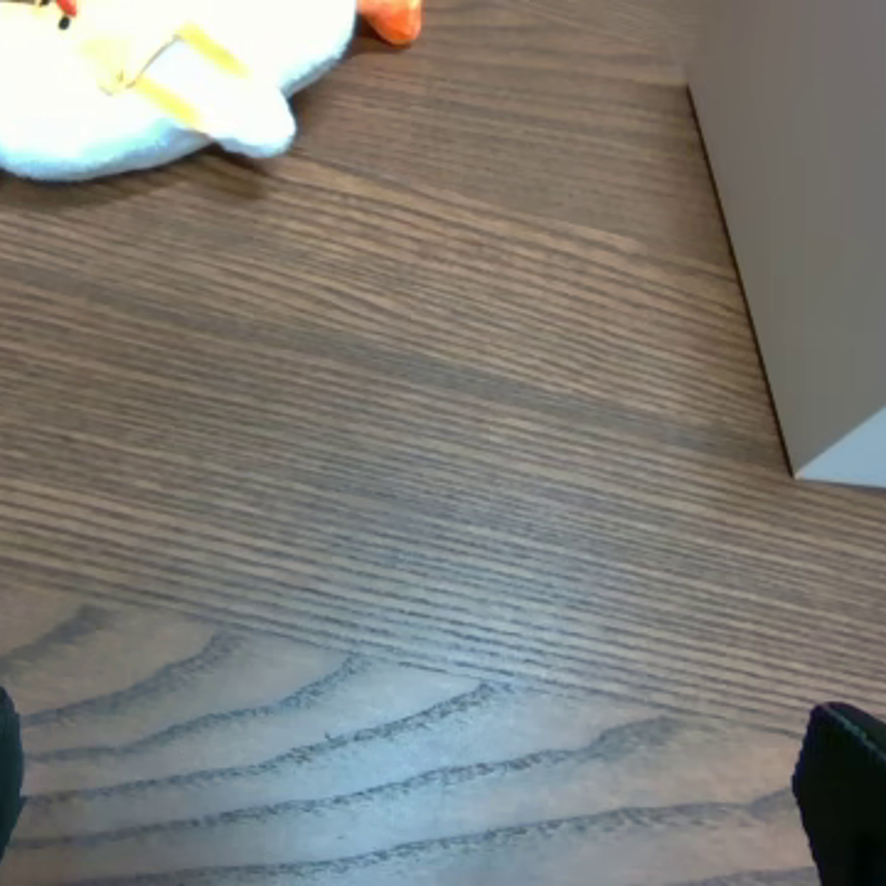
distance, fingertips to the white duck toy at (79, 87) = 19.7 centimetres.
